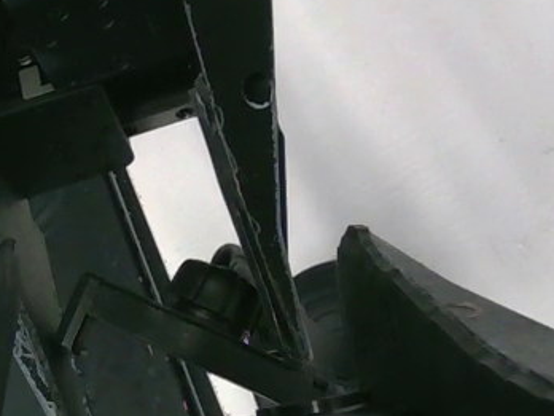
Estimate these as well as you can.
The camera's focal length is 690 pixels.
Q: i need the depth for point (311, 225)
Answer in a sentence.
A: The distance from the camera to point (311, 225) is 418 millimeters.
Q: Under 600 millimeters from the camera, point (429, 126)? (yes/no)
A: yes
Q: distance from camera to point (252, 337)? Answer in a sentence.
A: By my estimate, point (252, 337) is 200 millimeters from the camera.
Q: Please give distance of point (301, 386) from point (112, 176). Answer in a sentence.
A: From point (301, 386) to point (112, 176) it is 311 millimeters.
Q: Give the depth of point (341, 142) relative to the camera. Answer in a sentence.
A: Measured from the camera, point (341, 142) is 428 millimeters away.
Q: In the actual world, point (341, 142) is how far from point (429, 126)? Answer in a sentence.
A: The distance separating point (341, 142) and point (429, 126) is roughly 52 millimeters.
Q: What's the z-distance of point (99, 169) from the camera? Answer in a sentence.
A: The distance from the camera to point (99, 169) is 215 millimeters.
